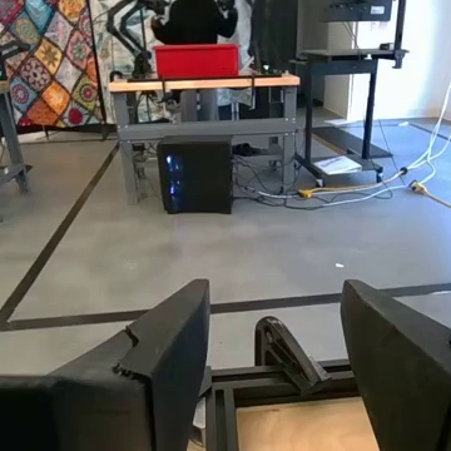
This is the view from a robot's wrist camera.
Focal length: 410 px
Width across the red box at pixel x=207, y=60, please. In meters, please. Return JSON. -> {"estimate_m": 0.19}
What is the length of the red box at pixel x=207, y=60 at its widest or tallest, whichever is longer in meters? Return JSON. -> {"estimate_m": 0.52}
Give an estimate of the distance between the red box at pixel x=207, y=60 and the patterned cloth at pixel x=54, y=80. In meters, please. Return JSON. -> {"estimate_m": 2.81}
